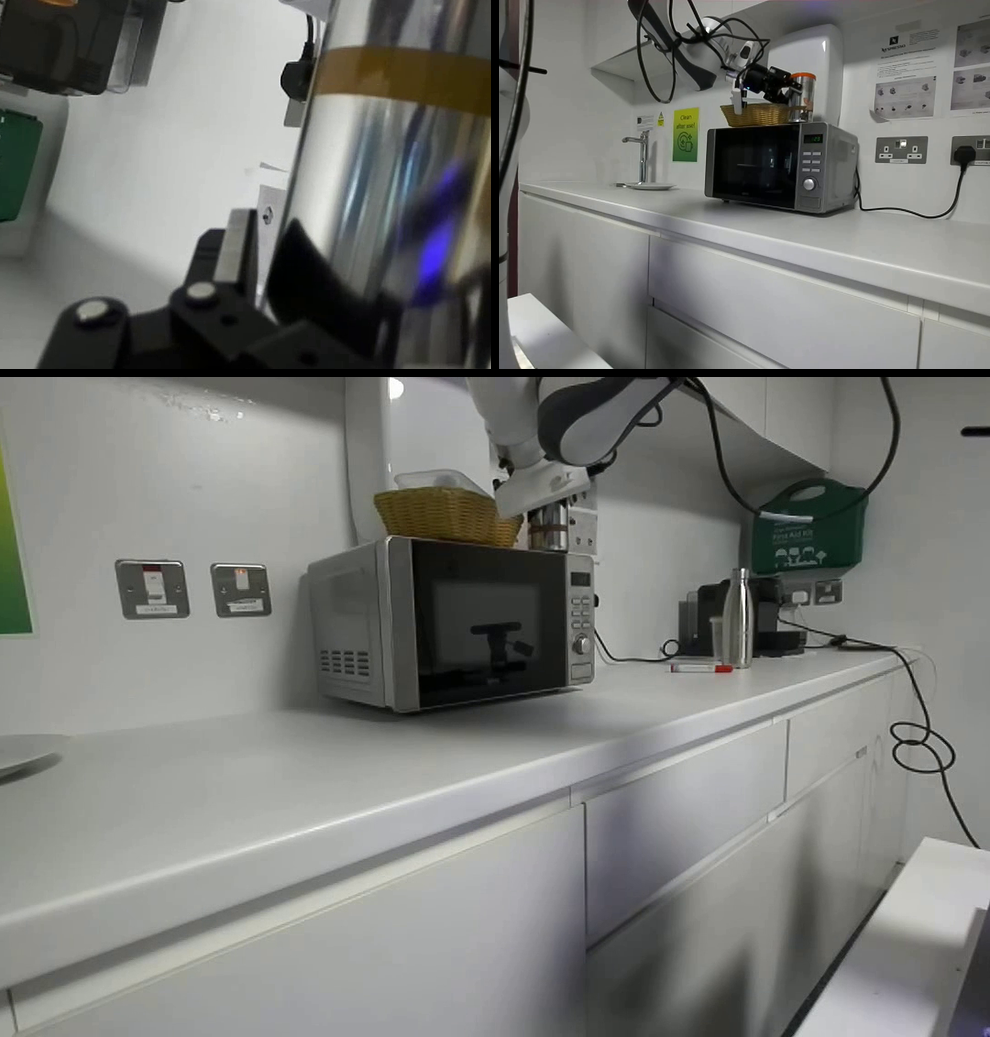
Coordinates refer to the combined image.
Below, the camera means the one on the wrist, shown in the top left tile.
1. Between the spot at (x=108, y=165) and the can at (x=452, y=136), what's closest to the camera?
the can at (x=452, y=136)
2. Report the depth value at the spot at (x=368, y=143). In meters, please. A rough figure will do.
0.13 meters
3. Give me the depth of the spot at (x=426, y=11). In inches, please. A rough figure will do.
5 inches
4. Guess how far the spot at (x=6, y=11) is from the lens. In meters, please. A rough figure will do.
1.02 meters
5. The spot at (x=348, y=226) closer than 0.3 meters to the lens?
yep
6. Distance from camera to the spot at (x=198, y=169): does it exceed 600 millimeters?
yep
